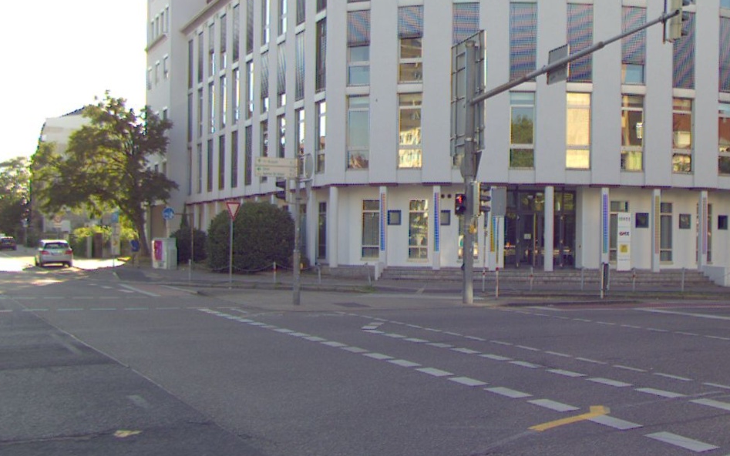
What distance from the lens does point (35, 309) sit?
1556cm

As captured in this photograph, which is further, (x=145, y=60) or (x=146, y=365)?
(x=145, y=60)

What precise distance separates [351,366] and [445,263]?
2378 centimetres

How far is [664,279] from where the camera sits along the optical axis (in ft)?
103

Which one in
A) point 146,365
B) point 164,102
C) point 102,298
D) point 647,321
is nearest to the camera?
point 146,365

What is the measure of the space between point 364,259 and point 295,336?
17.4 meters

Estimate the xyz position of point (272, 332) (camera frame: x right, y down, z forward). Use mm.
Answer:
(-1405, 1542, 11814)

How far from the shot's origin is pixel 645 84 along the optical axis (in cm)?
3195

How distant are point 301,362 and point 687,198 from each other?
1171 inches

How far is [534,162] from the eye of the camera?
104ft

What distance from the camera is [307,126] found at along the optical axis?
36.0 meters

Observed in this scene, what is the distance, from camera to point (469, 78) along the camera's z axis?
19980mm

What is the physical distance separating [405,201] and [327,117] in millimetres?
5022

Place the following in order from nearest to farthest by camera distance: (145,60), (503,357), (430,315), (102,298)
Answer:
1. (503,357)
2. (430,315)
3. (102,298)
4. (145,60)

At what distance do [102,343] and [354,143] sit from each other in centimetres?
2413

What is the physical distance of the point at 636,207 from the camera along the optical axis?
33.5 m

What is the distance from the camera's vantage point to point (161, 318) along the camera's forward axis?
14.0 m

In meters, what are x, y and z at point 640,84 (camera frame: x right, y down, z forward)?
(11.86, -5.96, 31.90)

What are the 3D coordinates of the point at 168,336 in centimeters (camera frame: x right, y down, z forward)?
(-286, 153, 1139)

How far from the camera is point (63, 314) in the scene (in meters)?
14.6

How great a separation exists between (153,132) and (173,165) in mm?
3433

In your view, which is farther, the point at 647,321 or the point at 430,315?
the point at 430,315
